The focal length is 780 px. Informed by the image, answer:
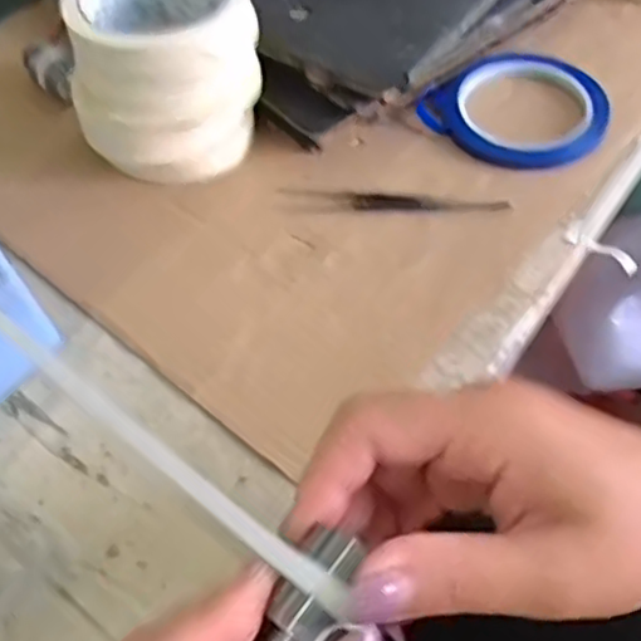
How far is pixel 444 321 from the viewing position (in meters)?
0.410

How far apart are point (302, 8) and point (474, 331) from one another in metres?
0.239

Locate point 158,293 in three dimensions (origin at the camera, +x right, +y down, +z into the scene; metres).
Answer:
(-0.088, -0.015, 0.426)

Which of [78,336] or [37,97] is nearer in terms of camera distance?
[78,336]

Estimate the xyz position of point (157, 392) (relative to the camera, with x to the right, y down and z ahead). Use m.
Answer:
(-0.082, 0.037, 0.395)

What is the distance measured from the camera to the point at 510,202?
0.448m

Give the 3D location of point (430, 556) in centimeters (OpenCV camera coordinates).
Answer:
(2.8, 6.1, 20.3)

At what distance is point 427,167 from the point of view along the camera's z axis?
0.471 metres

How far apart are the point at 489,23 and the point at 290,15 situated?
12.6 cm

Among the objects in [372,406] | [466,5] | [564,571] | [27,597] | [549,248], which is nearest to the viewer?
[564,571]

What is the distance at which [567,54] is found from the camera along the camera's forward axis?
522mm

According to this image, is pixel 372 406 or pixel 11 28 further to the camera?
pixel 11 28

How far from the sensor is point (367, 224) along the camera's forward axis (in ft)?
1.467

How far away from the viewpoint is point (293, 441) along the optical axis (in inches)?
14.68

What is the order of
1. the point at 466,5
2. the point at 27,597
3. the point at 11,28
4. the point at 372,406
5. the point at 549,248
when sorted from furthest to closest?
the point at 11,28 > the point at 466,5 > the point at 549,248 > the point at 27,597 > the point at 372,406

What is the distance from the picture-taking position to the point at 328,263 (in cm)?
43.6

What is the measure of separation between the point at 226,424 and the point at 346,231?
0.135 m

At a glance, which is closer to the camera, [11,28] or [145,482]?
[145,482]

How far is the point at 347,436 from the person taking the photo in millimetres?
226

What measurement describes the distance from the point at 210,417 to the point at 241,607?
189 mm

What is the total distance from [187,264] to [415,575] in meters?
0.274

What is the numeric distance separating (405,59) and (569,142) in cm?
11.1

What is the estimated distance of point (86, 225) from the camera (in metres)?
0.454
